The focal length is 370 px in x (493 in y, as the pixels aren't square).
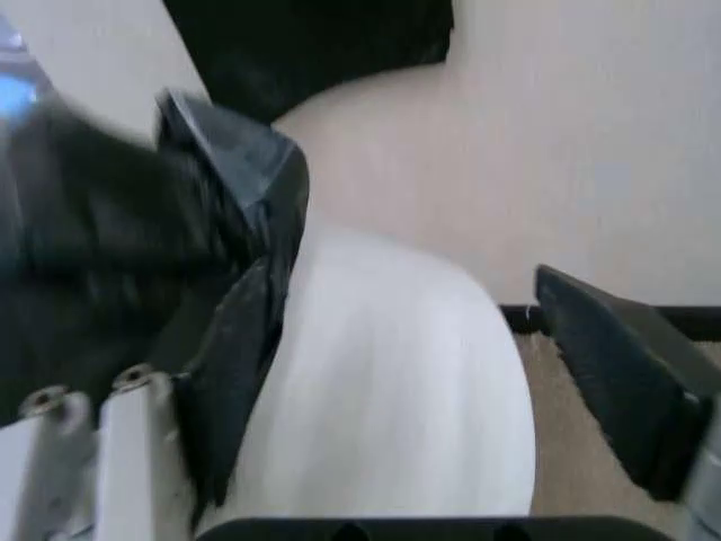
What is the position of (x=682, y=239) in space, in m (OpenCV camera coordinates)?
(0.425, -0.031, 0.464)

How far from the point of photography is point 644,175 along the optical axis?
1.421 ft

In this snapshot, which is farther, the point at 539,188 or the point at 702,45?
the point at 539,188

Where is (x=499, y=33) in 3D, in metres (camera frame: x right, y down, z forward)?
(0.160, -0.196, 0.397)

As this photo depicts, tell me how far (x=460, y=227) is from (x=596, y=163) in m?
0.190

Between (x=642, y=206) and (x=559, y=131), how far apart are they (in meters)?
0.137

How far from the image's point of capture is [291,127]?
0.565 meters

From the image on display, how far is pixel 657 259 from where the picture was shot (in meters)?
0.493

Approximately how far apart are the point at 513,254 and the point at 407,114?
238 millimetres

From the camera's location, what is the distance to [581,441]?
1.758 ft

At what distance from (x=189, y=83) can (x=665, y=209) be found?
0.680 m

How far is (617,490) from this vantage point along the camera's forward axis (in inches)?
19.12

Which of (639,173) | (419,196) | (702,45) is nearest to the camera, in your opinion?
(702,45)

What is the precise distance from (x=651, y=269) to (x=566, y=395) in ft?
0.607

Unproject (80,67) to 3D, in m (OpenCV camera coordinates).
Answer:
(-0.473, -0.265, 0.628)

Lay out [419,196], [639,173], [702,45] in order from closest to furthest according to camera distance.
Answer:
[702,45]
[639,173]
[419,196]

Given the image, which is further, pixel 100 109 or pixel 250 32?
pixel 100 109

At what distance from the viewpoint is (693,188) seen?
0.424 metres

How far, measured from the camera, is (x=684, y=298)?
0.514 m

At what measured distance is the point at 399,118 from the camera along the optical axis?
498 mm

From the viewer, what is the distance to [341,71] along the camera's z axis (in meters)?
0.467

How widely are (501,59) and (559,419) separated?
414 mm
